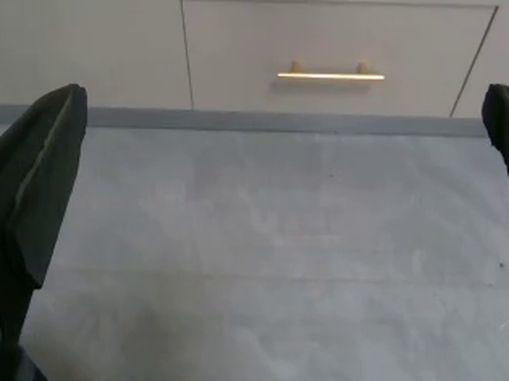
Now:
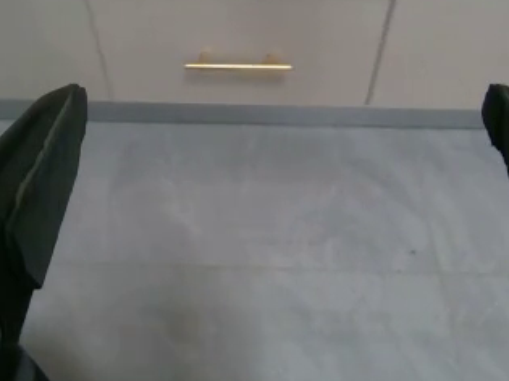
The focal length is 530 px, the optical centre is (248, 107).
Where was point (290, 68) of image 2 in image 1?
[381, 78]
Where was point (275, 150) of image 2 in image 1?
[354, 159]
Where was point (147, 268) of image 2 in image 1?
[235, 277]
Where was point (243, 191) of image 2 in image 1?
[325, 200]
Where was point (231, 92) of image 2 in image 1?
[309, 99]
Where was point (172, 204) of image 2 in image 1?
[254, 211]
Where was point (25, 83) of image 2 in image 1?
[101, 84]
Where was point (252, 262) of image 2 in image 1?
[341, 273]
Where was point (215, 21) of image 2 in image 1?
[308, 29]
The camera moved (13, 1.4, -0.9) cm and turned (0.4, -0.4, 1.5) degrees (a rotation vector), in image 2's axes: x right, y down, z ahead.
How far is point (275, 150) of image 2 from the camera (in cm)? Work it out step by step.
Same point in image 1: (354, 159)
Lens distortion: small
Without the rotation = (354, 159) rotated by (-0.4, 0.4, -1.5) degrees = (359, 160)
Parallax in x = 359 - 275 = 84 px
Pixels from centre = 359 - 248 = 111 px
Depth = (focal length * move right - pixels from centre * move ahead) / parallax = (530 * 13 - 111 * (-0.9)) / 84 = (6890 - (-99.9)) / 84 = 6989.9 / 84 = 83.2 cm
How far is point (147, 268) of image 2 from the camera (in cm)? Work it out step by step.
Same point in image 1: (235, 277)
Lens distortion: small
Without the rotation = (235, 277) rotated by (-0.4, 0.4, -1.5) degrees = (243, 281)
Parallax in x = 243 - 147 = 96 px
Pixels from centre = 243 - 248 = -5 px
Depth = (focal length * move right - pixels from centre * move ahead) / parallax = (530 * 13 - (-5) * (-0.9)) / 96 = (6890 - 4.5) / 96 = 6885.5 / 96 = 71.7 cm
